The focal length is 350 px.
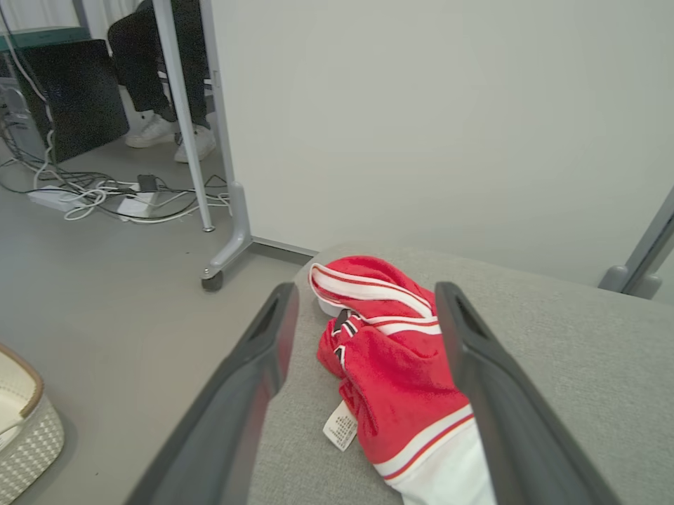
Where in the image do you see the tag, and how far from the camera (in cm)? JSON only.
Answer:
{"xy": [340, 426], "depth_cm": 27.7}

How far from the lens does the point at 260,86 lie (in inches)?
29.46

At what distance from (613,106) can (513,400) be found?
2.329ft

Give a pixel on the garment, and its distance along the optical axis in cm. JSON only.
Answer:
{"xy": [400, 379], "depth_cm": 24.5}

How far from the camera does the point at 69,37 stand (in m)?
1.324

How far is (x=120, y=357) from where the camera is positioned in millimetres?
791

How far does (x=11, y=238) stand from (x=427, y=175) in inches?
50.85

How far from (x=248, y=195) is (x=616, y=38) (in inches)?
32.69

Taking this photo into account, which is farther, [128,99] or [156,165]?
[128,99]

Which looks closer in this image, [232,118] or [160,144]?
[232,118]

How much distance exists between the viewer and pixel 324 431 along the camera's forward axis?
0.275 meters

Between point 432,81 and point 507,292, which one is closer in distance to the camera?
point 507,292

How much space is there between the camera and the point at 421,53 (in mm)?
603

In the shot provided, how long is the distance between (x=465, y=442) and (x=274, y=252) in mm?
876

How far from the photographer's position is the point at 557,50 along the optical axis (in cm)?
52.5

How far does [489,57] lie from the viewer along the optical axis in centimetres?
56.8

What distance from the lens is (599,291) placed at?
419 mm

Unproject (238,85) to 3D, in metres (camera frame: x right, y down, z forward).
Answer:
(-0.213, -0.361, 0.765)

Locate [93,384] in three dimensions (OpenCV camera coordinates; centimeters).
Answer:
(-49.0, 26.8, 73.9)
